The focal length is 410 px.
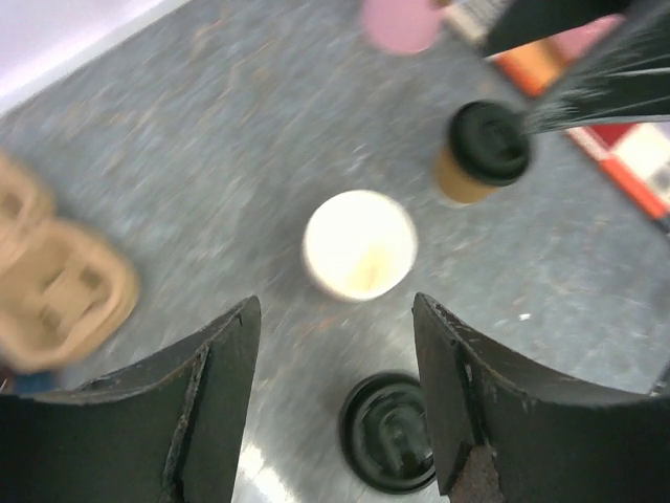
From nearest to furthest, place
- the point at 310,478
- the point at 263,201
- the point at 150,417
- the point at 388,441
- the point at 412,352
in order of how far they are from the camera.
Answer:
the point at 150,417
the point at 388,441
the point at 310,478
the point at 412,352
the point at 263,201

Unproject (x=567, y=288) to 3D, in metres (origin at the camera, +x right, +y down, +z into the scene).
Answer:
(0.254, 0.040, 0.458)

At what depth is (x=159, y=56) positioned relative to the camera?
0.484 meters

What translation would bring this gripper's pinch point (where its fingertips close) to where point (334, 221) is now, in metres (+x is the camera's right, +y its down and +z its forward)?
(-0.004, -0.044, 0.190)

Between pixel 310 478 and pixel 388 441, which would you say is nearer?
pixel 388 441

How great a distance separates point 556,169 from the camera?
50.0 cm

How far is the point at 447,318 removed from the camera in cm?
12.6

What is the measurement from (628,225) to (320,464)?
445mm

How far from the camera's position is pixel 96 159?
44.0 cm

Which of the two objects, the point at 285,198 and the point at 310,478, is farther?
the point at 285,198

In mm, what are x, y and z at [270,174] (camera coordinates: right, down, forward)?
(-78, -87, 457)

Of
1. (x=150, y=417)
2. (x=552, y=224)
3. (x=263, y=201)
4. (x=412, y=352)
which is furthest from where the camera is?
(x=552, y=224)

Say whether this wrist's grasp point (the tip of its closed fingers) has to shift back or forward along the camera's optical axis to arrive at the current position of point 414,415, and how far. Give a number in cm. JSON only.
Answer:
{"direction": "forward", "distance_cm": 15.3}

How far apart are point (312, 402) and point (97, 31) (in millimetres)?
490

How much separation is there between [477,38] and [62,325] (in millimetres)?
571

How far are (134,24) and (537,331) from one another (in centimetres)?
59.0

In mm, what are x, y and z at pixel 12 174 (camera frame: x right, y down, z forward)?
(-290, -69, 358)

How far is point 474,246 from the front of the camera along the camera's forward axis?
460 millimetres

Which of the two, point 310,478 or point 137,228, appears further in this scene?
point 137,228

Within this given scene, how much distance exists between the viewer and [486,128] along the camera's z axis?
1.245ft

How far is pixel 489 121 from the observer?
0.382m

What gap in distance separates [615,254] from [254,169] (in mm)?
428

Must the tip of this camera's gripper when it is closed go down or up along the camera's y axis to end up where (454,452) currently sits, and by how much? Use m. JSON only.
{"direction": "down", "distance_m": 0.029}

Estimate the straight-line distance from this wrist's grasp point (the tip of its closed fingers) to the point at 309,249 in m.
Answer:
0.183

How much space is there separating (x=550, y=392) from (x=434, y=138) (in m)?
0.459

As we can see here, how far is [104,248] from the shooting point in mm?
355

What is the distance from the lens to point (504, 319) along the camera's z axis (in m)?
0.440
